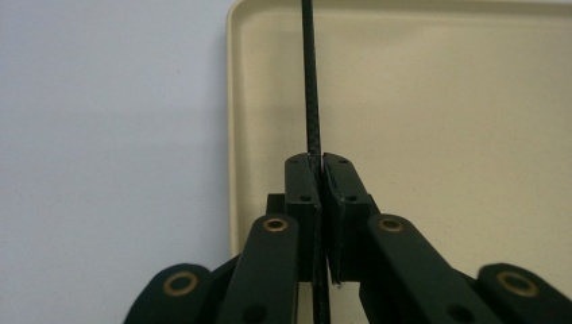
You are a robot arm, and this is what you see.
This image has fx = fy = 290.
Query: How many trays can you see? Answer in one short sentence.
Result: You can see one tray.
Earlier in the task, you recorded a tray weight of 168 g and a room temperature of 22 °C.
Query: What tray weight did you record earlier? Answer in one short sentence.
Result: The recorded tray weight was 168 g.
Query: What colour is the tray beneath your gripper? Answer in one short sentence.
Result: The tray is beige.
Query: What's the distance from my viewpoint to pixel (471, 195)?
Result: About 13.7 centimeters
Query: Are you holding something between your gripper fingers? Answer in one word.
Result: Yes
